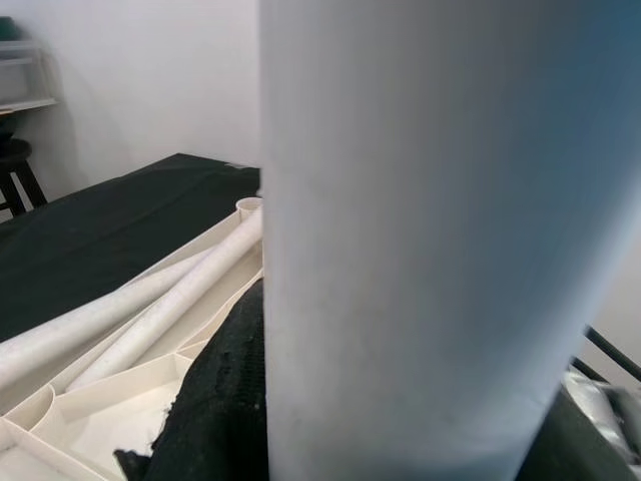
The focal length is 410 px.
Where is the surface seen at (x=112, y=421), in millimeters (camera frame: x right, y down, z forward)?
(-163, 141, 309)

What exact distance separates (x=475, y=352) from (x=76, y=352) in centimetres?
45.1

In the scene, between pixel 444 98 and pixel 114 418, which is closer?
pixel 444 98

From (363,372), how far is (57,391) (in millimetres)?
365

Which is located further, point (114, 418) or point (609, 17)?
point (114, 418)

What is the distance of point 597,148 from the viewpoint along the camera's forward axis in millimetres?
46

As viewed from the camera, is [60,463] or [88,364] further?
[88,364]

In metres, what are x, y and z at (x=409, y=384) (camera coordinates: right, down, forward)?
(0.012, 0.022, 0.060)

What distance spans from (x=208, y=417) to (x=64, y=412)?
325mm

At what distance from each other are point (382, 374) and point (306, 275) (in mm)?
19

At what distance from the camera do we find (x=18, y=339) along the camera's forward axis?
0.390m

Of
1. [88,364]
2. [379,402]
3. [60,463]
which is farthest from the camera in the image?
[88,364]

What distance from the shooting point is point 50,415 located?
30.1 cm

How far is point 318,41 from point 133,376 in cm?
35.7

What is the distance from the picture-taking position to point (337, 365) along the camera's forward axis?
0.203ft

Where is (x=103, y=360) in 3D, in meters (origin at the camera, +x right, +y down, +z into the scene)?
(-0.196, 0.107, 0.355)

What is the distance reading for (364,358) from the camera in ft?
0.197

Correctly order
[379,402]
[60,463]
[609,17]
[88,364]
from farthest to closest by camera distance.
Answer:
[88,364]
[60,463]
[379,402]
[609,17]

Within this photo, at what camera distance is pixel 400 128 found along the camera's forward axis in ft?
0.154

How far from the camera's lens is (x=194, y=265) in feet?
1.699

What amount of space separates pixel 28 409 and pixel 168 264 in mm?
244

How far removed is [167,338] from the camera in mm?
399

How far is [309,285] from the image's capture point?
6.0cm
